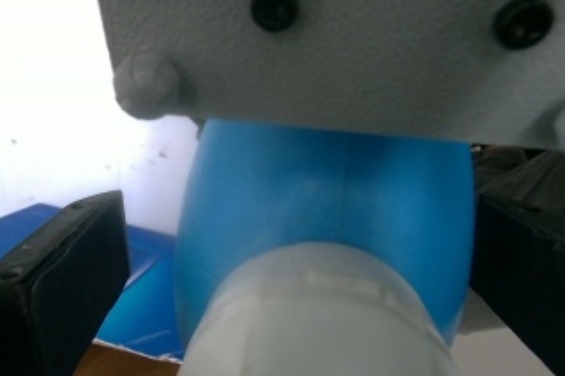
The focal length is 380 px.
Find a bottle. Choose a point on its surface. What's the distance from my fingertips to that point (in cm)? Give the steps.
Where the fingertips would meet: at (290, 207), depth ≈ 11.4 cm
Bottle: at (327, 237), depth ≈ 7.0 cm
Forward = object depth − fingertip depth = 7.0 − 11.4 = -4.4 cm
Right of the fingertips ≈ 0.3 cm
Down from the fingertips ≈ 0.3 cm
Distance = √(forward² + right² + down²) = √((-4.4)² + 0.3² + 0.3²) = 4.4 cm
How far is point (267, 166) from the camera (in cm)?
7.4
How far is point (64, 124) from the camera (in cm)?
37.1
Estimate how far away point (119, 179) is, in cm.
37.8
